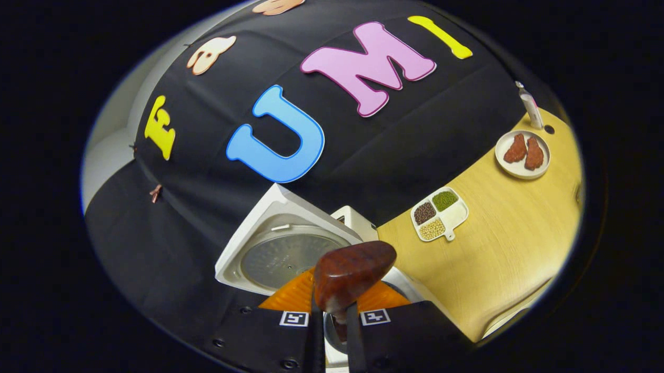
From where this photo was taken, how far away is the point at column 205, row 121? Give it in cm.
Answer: 47.8 centimeters
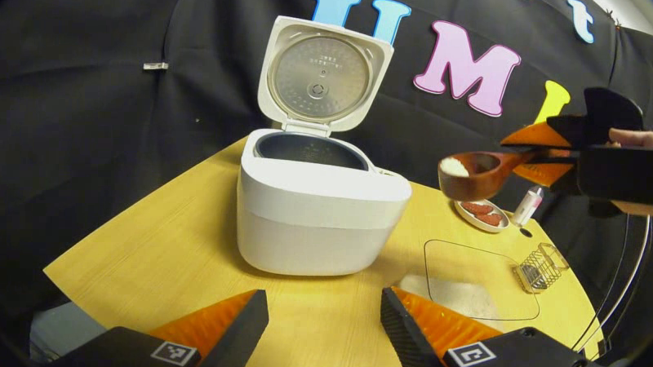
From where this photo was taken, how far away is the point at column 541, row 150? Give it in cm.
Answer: 21.1 centimeters
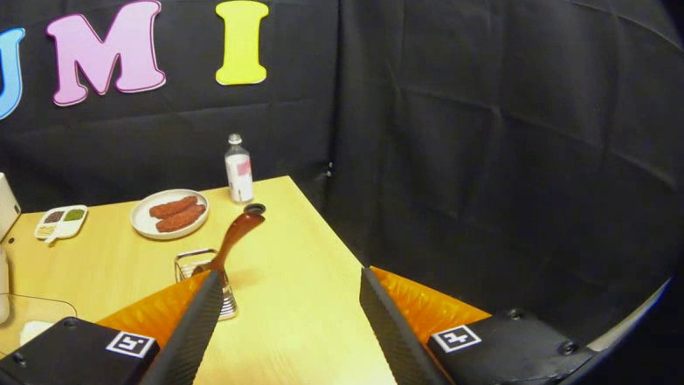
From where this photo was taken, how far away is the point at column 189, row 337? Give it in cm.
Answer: 8.1 centimeters
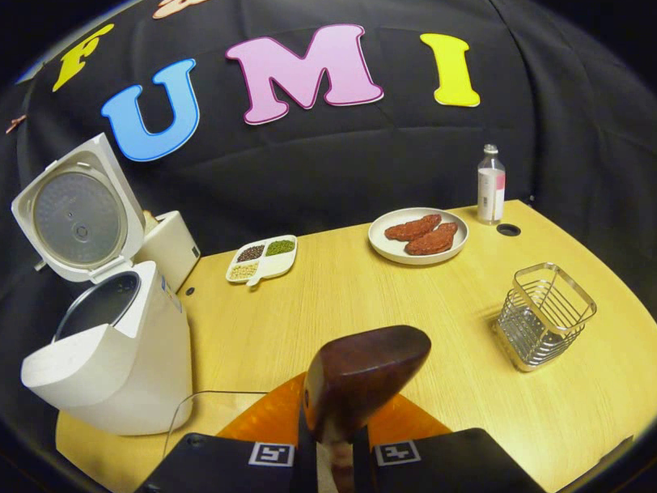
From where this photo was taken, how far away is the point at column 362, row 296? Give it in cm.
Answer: 40.3 centimeters
